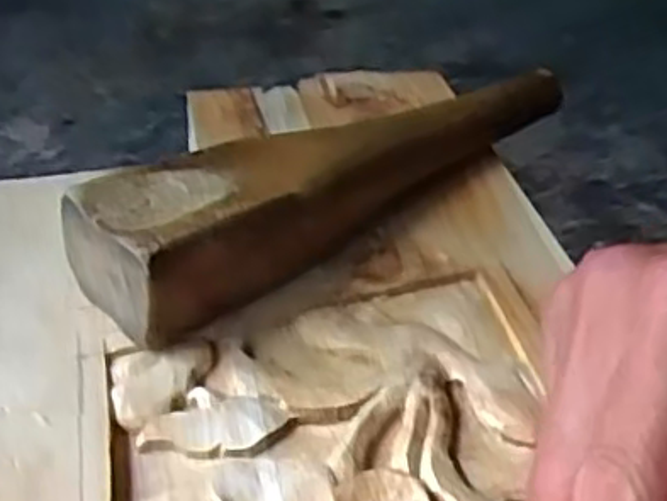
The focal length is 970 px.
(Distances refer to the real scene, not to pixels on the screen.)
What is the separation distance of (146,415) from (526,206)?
8.45 inches

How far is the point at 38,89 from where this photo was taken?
5.285ft

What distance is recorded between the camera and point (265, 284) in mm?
400

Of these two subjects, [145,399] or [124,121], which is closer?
[145,399]

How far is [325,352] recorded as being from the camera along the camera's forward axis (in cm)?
39.0

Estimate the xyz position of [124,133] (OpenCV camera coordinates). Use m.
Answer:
(-0.336, -0.188, 1.537)

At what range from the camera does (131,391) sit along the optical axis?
35.7 cm

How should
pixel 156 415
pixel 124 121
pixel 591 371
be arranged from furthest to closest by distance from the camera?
pixel 124 121, pixel 156 415, pixel 591 371

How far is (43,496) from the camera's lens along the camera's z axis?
0.319 m

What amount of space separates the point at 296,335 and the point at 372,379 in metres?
0.042

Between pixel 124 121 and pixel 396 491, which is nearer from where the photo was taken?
pixel 396 491

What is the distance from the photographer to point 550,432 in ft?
0.810

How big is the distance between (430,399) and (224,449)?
78mm

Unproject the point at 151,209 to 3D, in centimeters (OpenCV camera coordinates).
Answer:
(-7.2, -1.6, 38.1)

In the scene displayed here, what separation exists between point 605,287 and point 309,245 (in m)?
0.179

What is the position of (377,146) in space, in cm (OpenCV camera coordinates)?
(2.0, -4.7, 44.0)

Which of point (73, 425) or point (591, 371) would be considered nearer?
point (591, 371)

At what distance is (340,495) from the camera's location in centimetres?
32.7

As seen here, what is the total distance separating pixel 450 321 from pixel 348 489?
9.8 cm

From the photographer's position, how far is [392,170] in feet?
1.470

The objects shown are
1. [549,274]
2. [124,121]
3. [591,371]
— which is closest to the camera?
[591,371]

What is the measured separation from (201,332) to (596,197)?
1208 mm

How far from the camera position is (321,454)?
1.143 ft
